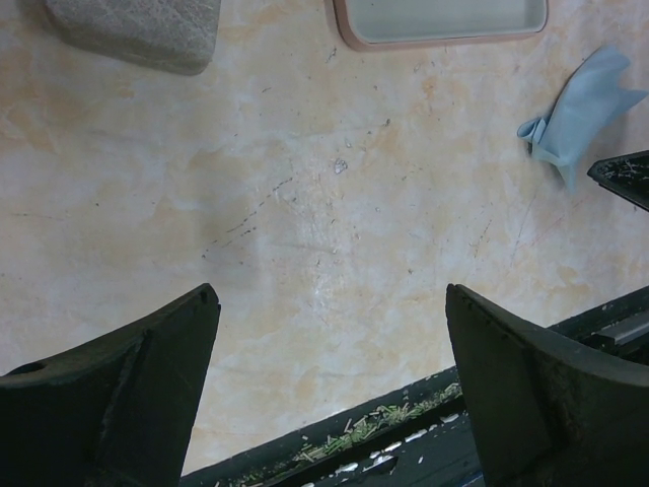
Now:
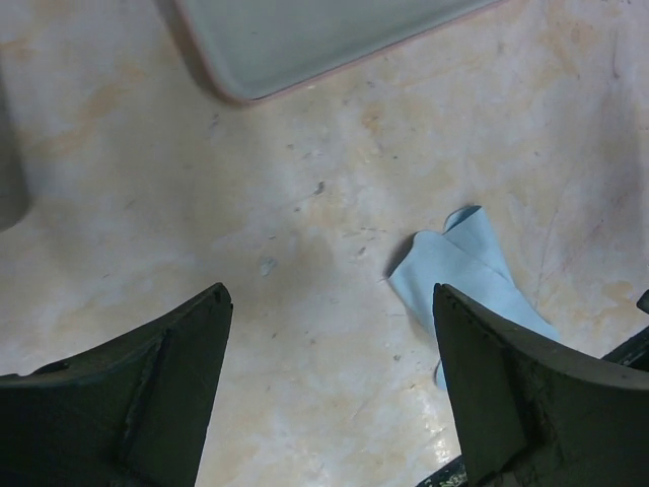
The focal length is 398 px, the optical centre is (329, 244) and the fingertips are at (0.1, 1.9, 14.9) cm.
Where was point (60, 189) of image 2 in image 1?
[225, 62]
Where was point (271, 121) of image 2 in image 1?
[367, 65]
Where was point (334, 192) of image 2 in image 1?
[395, 128]
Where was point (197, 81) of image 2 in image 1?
[329, 22]
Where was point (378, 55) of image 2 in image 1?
[442, 46]
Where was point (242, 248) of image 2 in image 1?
[328, 147]
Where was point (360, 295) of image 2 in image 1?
[396, 212]
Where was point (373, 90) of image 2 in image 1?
[434, 68]
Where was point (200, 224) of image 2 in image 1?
[306, 120]
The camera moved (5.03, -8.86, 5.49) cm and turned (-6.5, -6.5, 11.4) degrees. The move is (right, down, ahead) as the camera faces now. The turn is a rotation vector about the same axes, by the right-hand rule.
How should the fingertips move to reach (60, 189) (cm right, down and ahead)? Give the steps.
Same point in image 1: (225, 62)
Lens distortion: small
Corrected for the turn = (225, 62) rotated by (6.5, 6.5, -11.4) degrees = (228, 32)
Disparity in x = 228 - 60 = 168 px
Pixels from centre = 228 - 329 = -101 px
Depth = (focal length × move right - pixels from centre × move ahead) / disparity = (398 × 5.03 - (-101) × 5.49) / 168 = (2001.94 - (-554.49)) / 168 = 2556.43 / 168 = 15.2 cm
Right of the camera = (x - centre x) × depth / focal length = (60 - 329) × 15.2 / 398 = -10.3 cm
Down from the camera = (y - centre y) × depth / focal length = (189 - 244) × 15.2 / 398 = -2.1 cm
Offset = (right, down, depth) - fingertips = (-10.3, -2.1, 15.2) - (0.1, 1.9, 14.9) = (-10.4, -4.0, 0.3) cm
Between the fingers? no
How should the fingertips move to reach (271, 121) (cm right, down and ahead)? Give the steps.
Same point in image 1: (367, 65)
Lens distortion: small
Corrected for the turn = (367, 65) rotated by (6.5, 6.5, -11.4) degrees = (373, -4)
Disparity in y = -4 - 121 = -125 px
Pixels from centre = -4 - 244 = -248 px
Depth = (focal length × move down - pixels from centre × move ahead) / disparity = (398 × (-8.86) - (-248) × 5.49) / (-125) = (-3526.28 - (-1361.52)) / (-125) = -2164.76 / (-125) = 17.3 cm
Right of the camera = (x - centre x) × depth / focal length = (271 - 329) × 17.3 / 398 = -2.5 cm
Down from the camera = (y - centre y) × depth / focal length = (121 - 244) × 17.3 / 398 = -5.3 cm
Offset = (right, down, depth) - fingertips = (-2.5, -5.3, 17.3) - (0.1, 1.9, 14.9) = (-2.6, -7.2, 2.4) cm
Between the fingers? no
